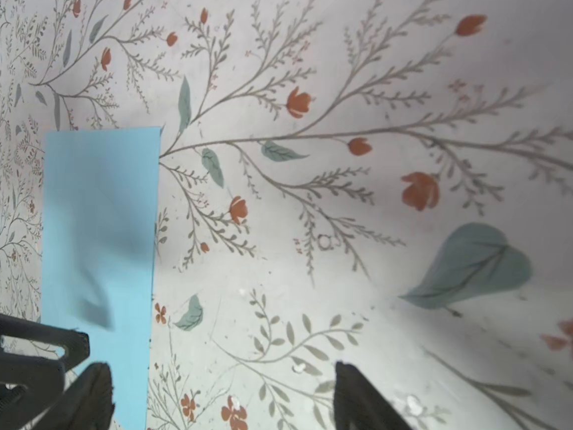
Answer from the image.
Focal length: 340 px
Q1. What's the distance to pixel x=407, y=204 from the camera position?
A: 24.1 cm B: 5.9 cm C: 11.9 cm D: 2.9 cm
A1. C

Q2. How far from pixel x=290, y=284 is pixel x=515, y=12?
A: 6.3 cm B: 10.9 cm
A2. B

Q3. As seen in the photo, which lies farther from the camera: pixel x=125, y=139 or pixel x=515, y=12?
A: pixel x=125, y=139 B: pixel x=515, y=12
A3. A

Q4. Looking at this photo, would you say pixel x=548, y=402 is nearer to the camera than pixel x=290, y=284?
A: Yes B: No
A4. A

Q5. If you measured straight from pixel x=435, y=73 to pixel x=488, y=52 with a ruler, what would you get?
A5. 1.3 cm

Q6. How far from the camera would you say pixel x=488, y=52 is?
A: 23.0 cm B: 10.5 cm
A6. B

